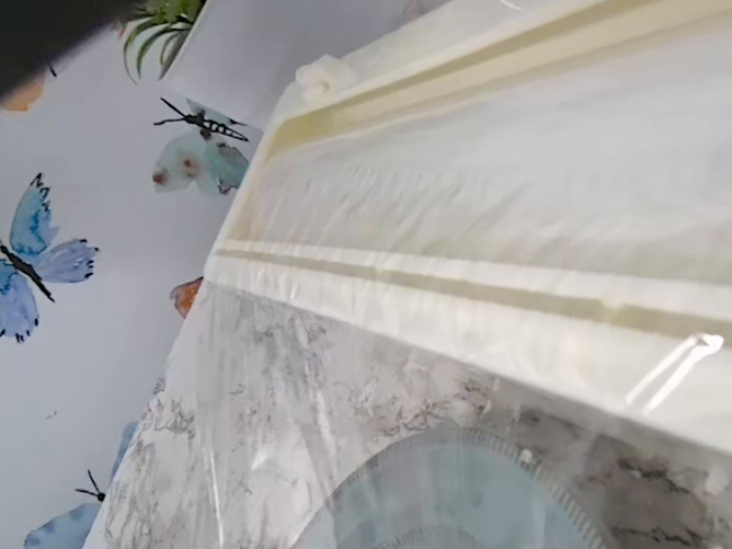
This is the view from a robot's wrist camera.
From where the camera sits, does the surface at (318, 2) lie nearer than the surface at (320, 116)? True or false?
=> False
